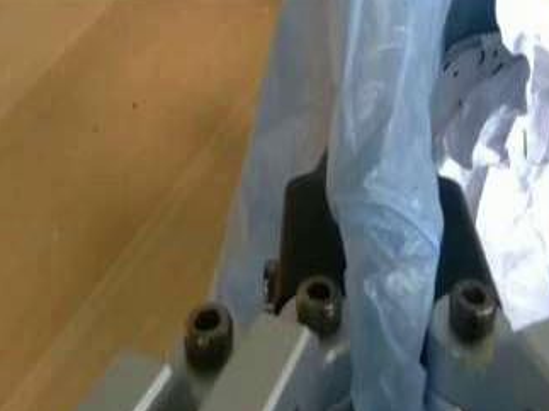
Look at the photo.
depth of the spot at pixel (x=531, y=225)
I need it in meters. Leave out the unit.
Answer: 0.168
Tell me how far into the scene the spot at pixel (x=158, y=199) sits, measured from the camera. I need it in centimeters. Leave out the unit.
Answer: 45.3
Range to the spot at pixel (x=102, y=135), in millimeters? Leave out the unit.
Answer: 465
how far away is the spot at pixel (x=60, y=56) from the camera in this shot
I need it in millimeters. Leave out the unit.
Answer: 483
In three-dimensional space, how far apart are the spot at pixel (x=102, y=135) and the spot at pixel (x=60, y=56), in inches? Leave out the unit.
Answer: 2.7
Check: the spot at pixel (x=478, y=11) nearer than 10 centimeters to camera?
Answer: Nope.
